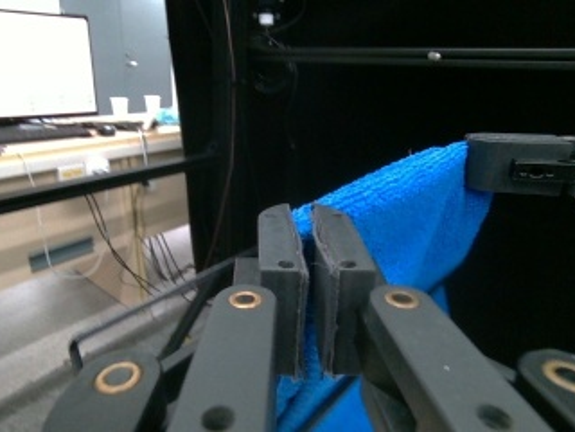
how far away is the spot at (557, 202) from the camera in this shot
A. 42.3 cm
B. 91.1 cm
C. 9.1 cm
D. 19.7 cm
B

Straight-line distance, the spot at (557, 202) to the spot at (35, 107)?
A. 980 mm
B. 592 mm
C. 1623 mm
C

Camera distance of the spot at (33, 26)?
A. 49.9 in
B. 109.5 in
A

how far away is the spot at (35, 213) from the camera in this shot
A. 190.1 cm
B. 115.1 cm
B

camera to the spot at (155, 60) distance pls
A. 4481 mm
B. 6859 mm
A

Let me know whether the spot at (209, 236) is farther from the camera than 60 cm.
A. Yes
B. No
A

